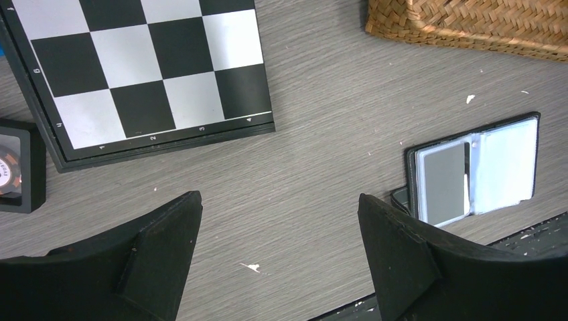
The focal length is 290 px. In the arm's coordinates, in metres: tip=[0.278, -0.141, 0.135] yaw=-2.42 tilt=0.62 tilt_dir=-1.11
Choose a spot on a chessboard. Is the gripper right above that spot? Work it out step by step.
Chessboard: at (143, 68)
Going straight down, the gripper lands at: (255, 146)
Error right in the image: about -0.079 m
Error up in the image: about 0.066 m
Image right, in the arm's axes = (cos(yaw), sin(yaw)) = (cos(-2.42), sin(-2.42)) = (-0.751, -0.661)
Image up, in the arm's axes = (-sin(yaw), cos(yaw)) = (0.661, -0.751)
Move = error right * image right + error up * image up = -0.079 * (-0.751, -0.661) + 0.066 * (0.661, -0.751) = (0.103, 0.003) m
Goal = tip + move = (0.278, -0.141) + (0.103, 0.003) = (0.381, -0.138) m
Length of the move = sqrt(0.103^2 + 0.003^2) = 0.103 m
Lined up (within 0.02 m)? 0.103 >= 0.02, so no
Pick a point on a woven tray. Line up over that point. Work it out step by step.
Woven tray: at (519, 27)
Going straight down, the gripper lands at: (255, 146)
Error right in the image: about 0.254 m
Error up in the image: about 0.108 m
Image right, in the arm's axes = (cos(yaw), sin(yaw)) = (cos(-2.42), sin(-2.42)) = (-0.751, -0.661)
Image up, in the arm's axes = (-sin(yaw), cos(yaw)) = (0.661, -0.751)
Move = error right * image right + error up * image up = 0.254 * (-0.751, -0.661) + 0.108 * (0.661, -0.751) = (-0.119, -0.249) m
Goal = tip + move = (0.278, -0.141) + (-0.119, -0.249) = (0.159, -0.390) m
Length of the move = sqrt((-0.119)^2 + (-0.249)^2) = 0.276 m
Lined up before moving (within 0.02 m)? 0.276 >= 0.02, so no
